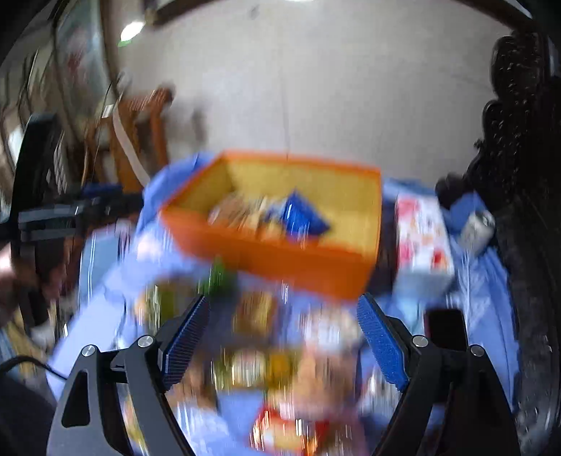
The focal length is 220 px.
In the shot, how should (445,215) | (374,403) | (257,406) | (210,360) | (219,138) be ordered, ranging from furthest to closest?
1. (219,138)
2. (445,215)
3. (210,360)
4. (257,406)
5. (374,403)

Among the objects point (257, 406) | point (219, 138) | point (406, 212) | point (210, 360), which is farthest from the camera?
point (219, 138)

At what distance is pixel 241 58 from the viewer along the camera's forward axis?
433 mm

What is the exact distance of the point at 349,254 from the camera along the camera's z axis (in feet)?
0.785

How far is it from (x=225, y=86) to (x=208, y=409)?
2.265 feet

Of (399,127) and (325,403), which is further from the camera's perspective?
(399,127)

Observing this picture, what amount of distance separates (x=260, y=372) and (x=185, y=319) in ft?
0.605

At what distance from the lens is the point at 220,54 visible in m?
0.438

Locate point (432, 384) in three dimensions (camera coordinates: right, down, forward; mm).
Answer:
(47, 47, 43)

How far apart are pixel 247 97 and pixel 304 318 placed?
0.529 m

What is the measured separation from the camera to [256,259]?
1.003 ft

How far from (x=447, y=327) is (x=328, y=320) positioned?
20.3 centimetres

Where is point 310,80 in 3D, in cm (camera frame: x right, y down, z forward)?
(6.7, -33.5, 42.3)

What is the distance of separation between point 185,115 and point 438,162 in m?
0.741

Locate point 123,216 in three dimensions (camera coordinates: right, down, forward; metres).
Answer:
(-0.139, -0.012, 0.160)

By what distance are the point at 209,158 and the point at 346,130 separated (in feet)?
1.256

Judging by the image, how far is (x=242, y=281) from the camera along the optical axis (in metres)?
0.357

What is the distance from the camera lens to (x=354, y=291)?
0.925 feet

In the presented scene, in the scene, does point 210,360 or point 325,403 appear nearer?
point 325,403

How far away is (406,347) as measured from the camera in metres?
0.064

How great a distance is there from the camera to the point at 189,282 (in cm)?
35.6

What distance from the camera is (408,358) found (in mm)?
61
